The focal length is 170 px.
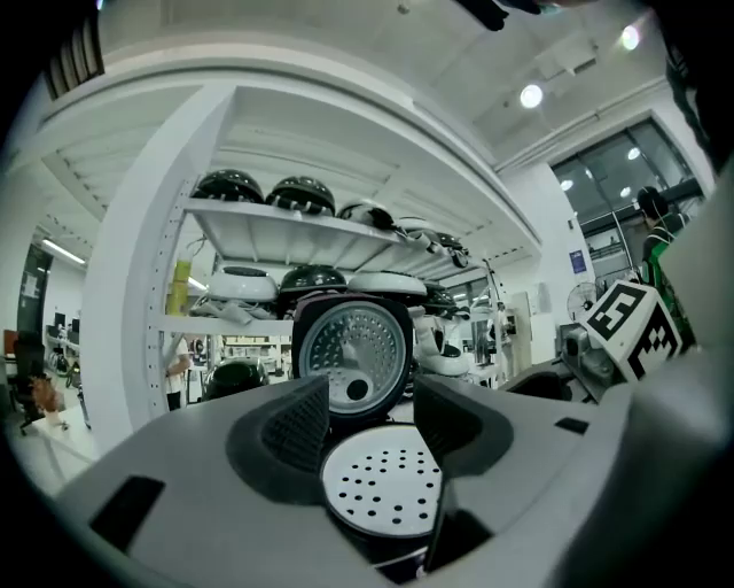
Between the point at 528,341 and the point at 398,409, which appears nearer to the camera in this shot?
the point at 398,409

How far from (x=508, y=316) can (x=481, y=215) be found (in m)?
2.516

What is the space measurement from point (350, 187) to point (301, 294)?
162.8cm

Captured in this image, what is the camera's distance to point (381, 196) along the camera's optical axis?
1844mm

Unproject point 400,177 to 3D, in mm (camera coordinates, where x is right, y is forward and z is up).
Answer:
(310, 1542, 1145)

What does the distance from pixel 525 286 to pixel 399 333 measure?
4.603 metres

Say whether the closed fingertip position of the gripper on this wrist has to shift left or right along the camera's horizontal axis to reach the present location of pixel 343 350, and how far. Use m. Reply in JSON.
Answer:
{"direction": "left", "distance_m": 0.060}

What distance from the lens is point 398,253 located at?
1.056 m

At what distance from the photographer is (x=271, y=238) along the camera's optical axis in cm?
77.5

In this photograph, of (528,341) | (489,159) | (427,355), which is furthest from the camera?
(489,159)

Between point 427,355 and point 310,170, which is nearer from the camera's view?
point 427,355

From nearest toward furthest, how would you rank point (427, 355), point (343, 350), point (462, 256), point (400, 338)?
1. point (343, 350)
2. point (400, 338)
3. point (427, 355)
4. point (462, 256)

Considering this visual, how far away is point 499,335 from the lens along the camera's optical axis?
1203 millimetres

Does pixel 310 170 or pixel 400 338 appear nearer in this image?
pixel 400 338

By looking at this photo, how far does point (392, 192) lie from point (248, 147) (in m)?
1.475

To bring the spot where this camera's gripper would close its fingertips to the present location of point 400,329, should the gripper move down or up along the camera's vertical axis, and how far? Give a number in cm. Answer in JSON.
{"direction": "down", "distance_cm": 3.0}

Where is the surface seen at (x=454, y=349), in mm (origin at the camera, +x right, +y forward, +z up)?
(562, 1052, -386)

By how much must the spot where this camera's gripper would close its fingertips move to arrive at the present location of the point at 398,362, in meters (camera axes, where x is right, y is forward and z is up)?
(0.057, 0.267, -0.109)

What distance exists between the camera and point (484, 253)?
3.658 metres

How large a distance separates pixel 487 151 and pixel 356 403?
217.32 inches

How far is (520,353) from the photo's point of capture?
2.919 m

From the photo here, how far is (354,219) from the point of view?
0.791 m

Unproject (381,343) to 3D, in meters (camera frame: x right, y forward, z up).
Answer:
(0.025, 0.363, -0.113)

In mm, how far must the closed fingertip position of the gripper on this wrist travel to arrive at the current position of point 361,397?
282

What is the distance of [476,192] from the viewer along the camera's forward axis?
1493 mm

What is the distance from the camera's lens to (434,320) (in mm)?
849

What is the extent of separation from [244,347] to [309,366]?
208.39 inches
